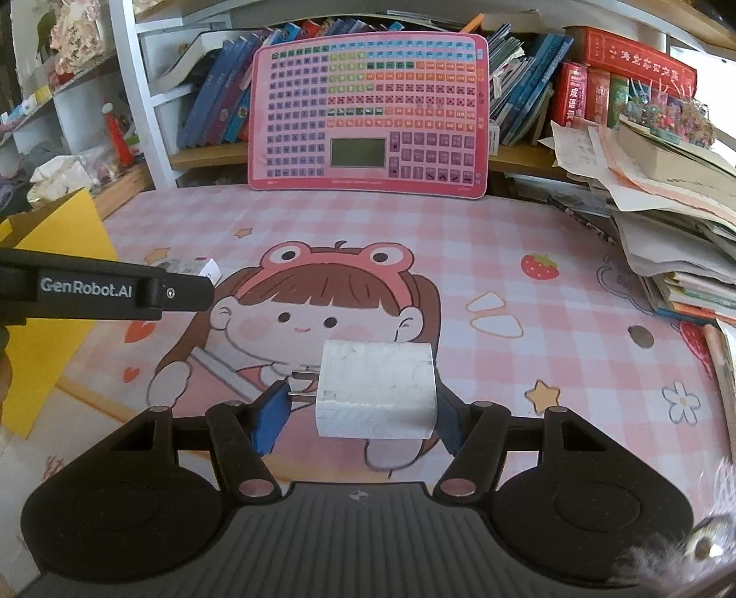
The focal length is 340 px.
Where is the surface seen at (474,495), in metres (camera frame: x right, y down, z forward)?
(0.022, 0.034, 0.053)

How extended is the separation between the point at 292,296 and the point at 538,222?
0.274 metres

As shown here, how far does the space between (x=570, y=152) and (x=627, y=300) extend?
0.153 metres

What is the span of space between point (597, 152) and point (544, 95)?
0.148m

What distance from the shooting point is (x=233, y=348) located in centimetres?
24.1

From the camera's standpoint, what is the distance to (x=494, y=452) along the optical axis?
0.066 m

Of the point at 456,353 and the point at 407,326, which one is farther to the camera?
the point at 407,326

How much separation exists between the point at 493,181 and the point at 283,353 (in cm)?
35.4

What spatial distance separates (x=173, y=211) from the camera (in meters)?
0.436

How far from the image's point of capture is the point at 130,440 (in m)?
0.067

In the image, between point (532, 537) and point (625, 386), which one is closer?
point (532, 537)

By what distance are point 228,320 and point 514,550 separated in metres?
0.258

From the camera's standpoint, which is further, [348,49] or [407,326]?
[348,49]

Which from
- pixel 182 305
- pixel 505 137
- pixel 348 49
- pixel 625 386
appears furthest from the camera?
pixel 505 137

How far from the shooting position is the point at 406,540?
0.044m

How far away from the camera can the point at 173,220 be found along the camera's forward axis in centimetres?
41.4

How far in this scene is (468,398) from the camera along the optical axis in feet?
0.641

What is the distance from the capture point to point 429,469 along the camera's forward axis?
16.6 cm

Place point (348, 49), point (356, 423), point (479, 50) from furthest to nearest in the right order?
point (348, 49) → point (479, 50) → point (356, 423)

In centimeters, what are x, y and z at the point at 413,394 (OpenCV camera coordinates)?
(2.1, 3.2, 12.2)

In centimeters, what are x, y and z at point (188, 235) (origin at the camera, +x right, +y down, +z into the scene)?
(-20.0, -8.6, 37.6)

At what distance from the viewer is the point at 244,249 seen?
1.104 feet

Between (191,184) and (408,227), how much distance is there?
16.45 inches
